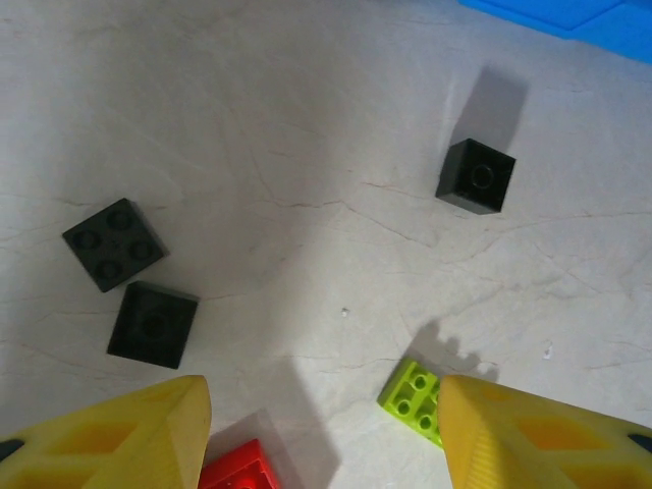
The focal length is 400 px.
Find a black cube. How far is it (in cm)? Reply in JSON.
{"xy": [476, 172], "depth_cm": 21.3}
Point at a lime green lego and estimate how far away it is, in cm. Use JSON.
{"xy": [409, 396], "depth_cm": 21.8}
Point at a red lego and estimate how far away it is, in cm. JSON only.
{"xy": [242, 469], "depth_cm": 19.6}
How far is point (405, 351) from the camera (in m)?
0.229
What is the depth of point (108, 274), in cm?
17.7
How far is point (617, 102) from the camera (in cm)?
26.1
